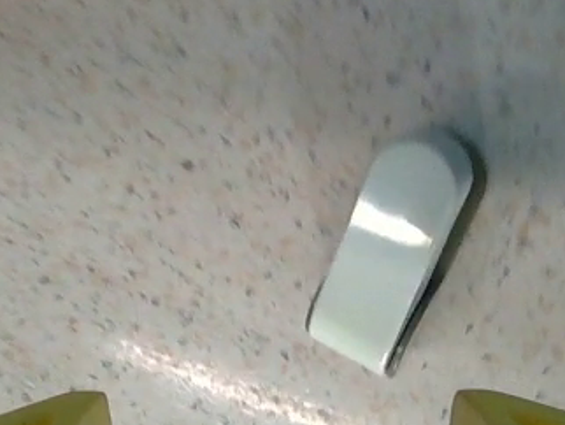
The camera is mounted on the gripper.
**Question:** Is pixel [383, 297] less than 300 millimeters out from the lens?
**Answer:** yes

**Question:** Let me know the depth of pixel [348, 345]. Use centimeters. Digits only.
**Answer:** 17.6

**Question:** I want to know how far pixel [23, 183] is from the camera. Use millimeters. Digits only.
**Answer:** 245

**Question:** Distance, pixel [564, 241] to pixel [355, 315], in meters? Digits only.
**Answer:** 0.061

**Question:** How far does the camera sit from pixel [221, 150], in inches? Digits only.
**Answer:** 8.5

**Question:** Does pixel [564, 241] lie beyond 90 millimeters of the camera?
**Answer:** yes

